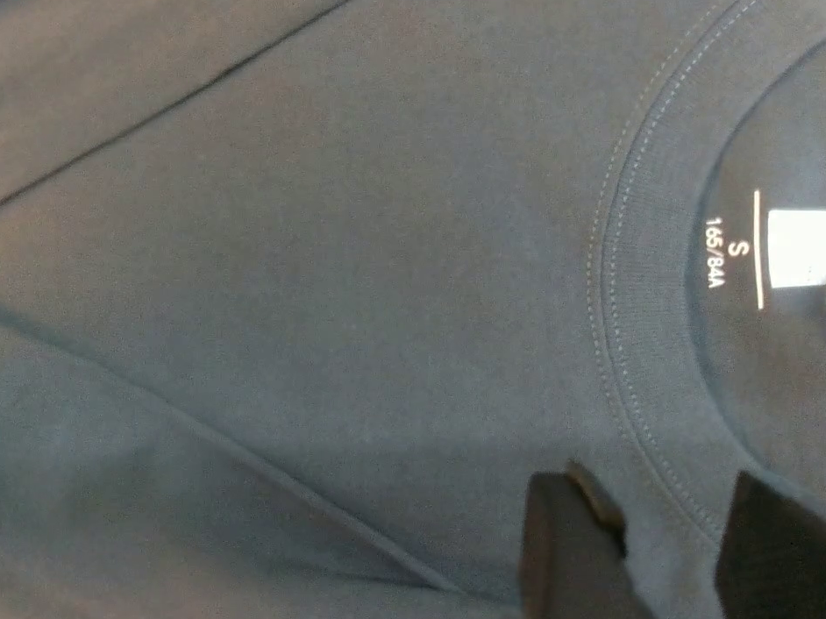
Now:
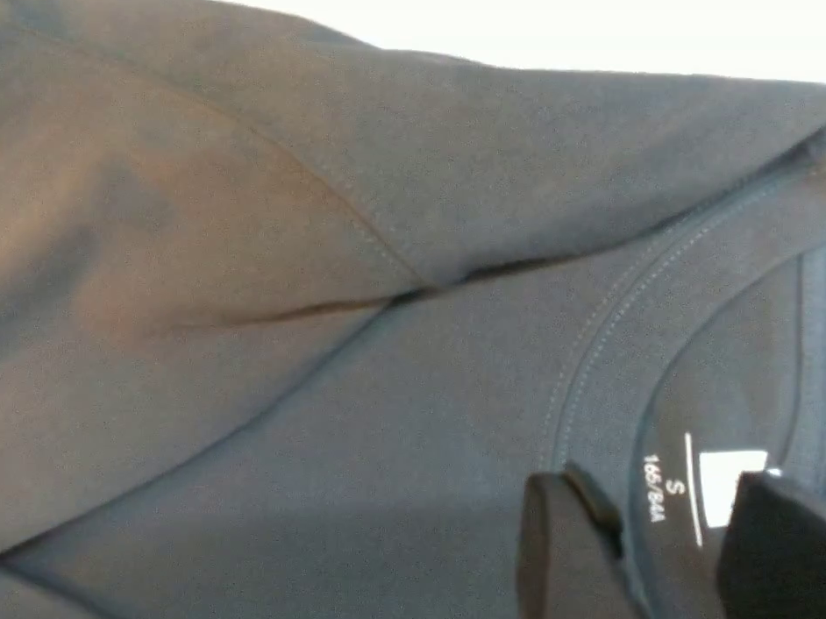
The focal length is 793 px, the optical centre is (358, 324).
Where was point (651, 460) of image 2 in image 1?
[713, 223]
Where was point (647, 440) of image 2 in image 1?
[711, 202]
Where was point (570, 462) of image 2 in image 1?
[626, 221]
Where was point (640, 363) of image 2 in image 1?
[710, 114]
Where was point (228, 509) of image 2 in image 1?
[253, 271]
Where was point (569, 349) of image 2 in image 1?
[632, 98]
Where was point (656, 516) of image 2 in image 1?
[714, 282]
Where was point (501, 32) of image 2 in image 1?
out of view
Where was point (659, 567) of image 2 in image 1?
[715, 333]
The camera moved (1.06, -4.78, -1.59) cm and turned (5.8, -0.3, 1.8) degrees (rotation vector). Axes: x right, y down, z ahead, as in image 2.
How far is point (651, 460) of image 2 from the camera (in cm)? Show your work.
Same point in image 1: (713, 223)
Lens distortion: small
With the camera's turn undone = (713, 223) rotated by (-5.8, 0.3, -1.8) degrees = (713, 293)
Disparity in y = 293 − 460 = -167 px
Pixels from centre = 293 − 324 = -31 px
Depth = (focal length × move down − pixels from centre × move ahead) / disparity = (793 × (-4.78) − (-31) × (-1.59)) / (-167) = (-3790.54 − 49.29) / (-167) = -3839.83 / (-167) = 23.0 cm
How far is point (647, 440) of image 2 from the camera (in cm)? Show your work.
Same point in image 1: (711, 202)
Lens distortion: small
With the camera's turn undone = (711, 202) rotated by (-5.8, 0.3, -1.8) degrees = (709, 272)
Disparity in y = 272 − 440 = -168 px
Pixels from centre = 272 − 324 = -52 px
Depth = (focal length × move down − pixels from centre × move ahead) / disparity = (793 × (-4.78) − (-52) × (-1.59)) / (-168) = (-3790.54 − 82.68) / (-168) = -3873.22 / (-168) = 23.1 cm
